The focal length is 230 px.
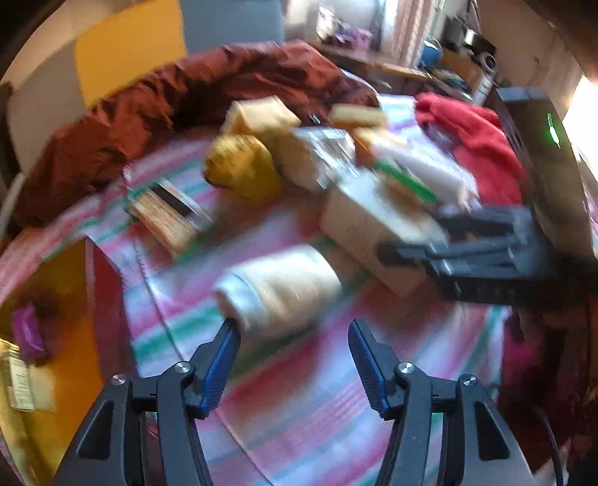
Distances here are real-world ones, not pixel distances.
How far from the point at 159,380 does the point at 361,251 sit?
165mm

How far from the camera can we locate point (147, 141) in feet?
0.777

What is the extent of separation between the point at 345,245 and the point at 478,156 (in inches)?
12.73

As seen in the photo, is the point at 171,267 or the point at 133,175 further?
the point at 133,175

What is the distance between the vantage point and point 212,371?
0.251 feet

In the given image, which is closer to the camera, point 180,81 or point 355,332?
point 355,332

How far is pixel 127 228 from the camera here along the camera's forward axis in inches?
7.45

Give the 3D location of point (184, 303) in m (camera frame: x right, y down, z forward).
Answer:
(-0.085, 0.033, 0.162)

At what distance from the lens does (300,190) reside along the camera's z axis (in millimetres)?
231

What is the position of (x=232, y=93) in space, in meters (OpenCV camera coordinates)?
(-0.084, -0.231, 0.246)

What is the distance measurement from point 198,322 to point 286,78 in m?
0.337

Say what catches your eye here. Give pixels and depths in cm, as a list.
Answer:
- striped cloth [299,393]: 13.9 cm

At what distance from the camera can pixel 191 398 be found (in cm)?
6.3

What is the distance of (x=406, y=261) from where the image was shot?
13.7cm

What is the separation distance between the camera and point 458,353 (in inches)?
6.08

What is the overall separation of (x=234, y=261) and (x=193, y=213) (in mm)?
56

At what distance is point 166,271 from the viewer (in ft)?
0.565

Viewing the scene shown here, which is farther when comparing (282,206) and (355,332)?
(282,206)
